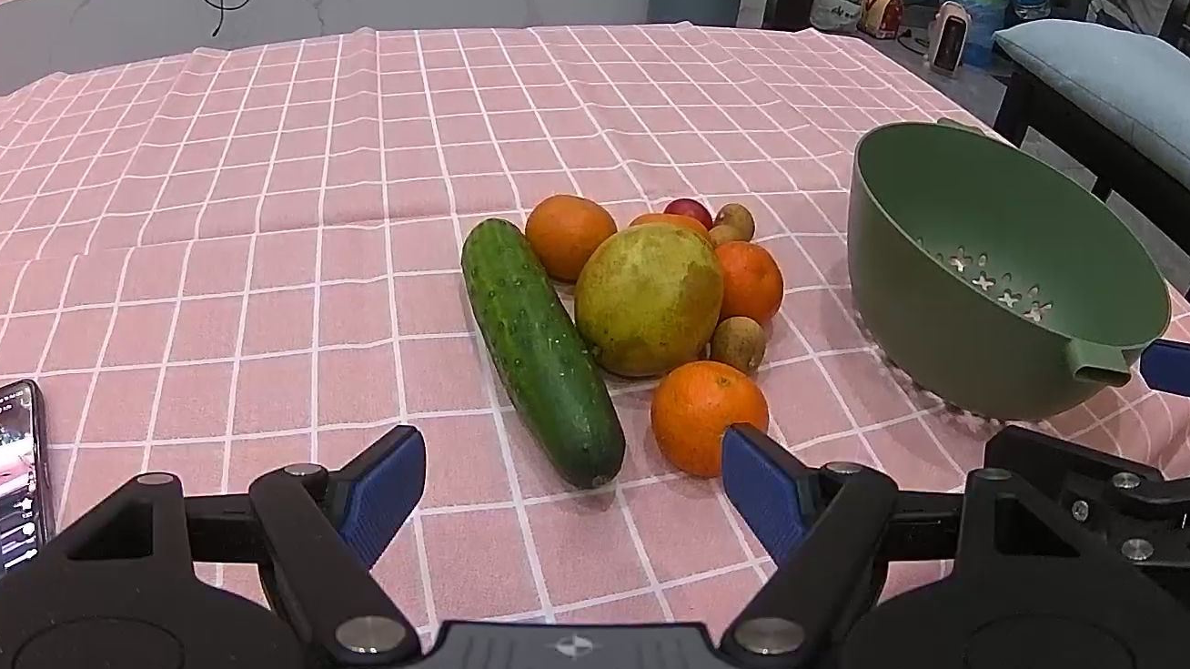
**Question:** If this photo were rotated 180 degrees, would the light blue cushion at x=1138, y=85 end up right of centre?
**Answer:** no

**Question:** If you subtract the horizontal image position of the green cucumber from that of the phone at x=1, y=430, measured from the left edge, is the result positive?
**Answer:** no

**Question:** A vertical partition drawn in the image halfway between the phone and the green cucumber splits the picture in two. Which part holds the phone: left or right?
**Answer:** left

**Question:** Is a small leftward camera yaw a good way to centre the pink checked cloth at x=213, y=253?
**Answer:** yes

